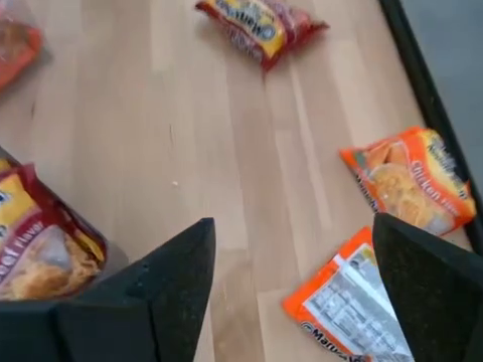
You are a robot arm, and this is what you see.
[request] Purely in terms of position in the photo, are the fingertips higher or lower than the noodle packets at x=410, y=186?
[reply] Lower.
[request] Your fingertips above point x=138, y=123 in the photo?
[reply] No.
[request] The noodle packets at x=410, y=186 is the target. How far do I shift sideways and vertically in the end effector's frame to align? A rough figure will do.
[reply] Right: 0.15 m, then down: 0.07 m.
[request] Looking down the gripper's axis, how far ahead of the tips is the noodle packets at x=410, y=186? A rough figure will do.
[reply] About 0.22 m.
